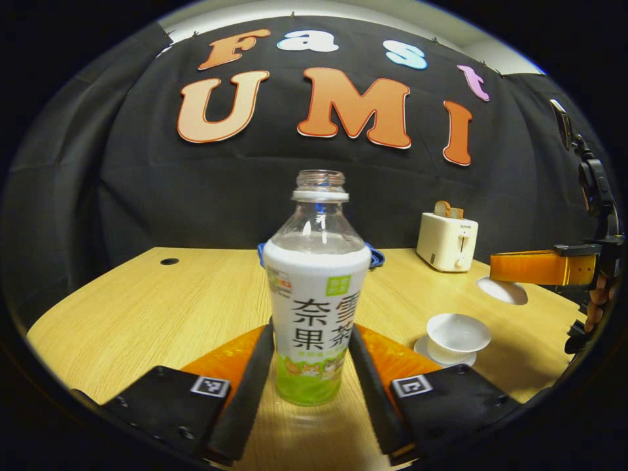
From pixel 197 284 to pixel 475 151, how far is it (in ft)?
3.65

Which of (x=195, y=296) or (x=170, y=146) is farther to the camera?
(x=170, y=146)

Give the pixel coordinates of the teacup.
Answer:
(456,335)

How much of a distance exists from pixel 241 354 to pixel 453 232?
0.59m

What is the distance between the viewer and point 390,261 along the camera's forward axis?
0.60m

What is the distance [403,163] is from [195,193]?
2.264ft

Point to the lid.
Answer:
(502,290)

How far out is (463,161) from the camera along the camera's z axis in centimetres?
63.8

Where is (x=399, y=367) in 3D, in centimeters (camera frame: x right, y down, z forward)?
(4.4, 7.5, 7.9)

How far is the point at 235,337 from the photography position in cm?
23.7

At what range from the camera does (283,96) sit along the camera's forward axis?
515 millimetres

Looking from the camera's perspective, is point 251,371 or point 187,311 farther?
point 187,311

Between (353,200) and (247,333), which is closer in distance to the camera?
(247,333)

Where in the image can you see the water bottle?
(316, 294)

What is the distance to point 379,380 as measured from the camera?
0.07 metres

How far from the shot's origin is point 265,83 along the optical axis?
1.624ft

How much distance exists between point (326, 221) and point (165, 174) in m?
0.69

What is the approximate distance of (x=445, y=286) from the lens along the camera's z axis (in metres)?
0.42

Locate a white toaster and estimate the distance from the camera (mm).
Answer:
[447,241], 508 mm

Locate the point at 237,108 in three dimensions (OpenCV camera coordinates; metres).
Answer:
(-0.237, -0.455, 0.510)

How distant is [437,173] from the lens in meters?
0.65

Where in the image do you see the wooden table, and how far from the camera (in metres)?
(152, 307), 0.263 metres
